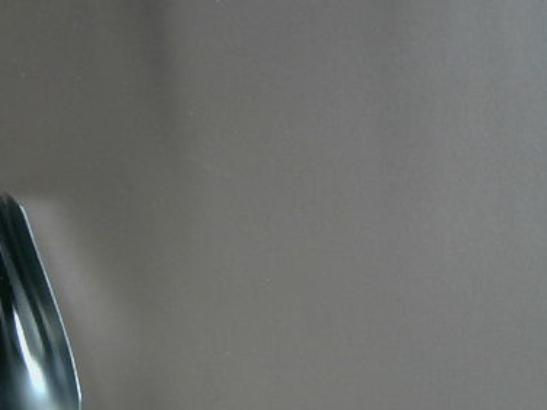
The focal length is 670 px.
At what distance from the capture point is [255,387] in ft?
1.032

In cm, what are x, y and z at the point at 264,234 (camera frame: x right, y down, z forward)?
(-0.4, 1.4, 31.3)

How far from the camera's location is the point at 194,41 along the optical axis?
31.0cm

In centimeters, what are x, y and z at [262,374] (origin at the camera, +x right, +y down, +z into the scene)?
(-0.5, 8.0, 31.4)

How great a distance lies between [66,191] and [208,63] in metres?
0.089

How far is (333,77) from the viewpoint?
1.021 ft

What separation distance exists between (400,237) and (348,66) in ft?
0.271

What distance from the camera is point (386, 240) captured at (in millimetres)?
313

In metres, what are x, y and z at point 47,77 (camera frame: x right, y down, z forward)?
(-0.104, -0.059, 0.310)

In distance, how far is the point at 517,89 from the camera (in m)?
0.312

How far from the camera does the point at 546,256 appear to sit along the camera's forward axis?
0.314m

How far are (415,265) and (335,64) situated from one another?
0.100m

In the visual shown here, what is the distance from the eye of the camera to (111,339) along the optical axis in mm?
314

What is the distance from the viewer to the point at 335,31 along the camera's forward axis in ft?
1.019

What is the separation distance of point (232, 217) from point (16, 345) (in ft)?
0.361

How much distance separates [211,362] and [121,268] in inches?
2.42

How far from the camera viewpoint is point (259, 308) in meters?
0.314

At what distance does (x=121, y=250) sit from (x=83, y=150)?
0.163ft
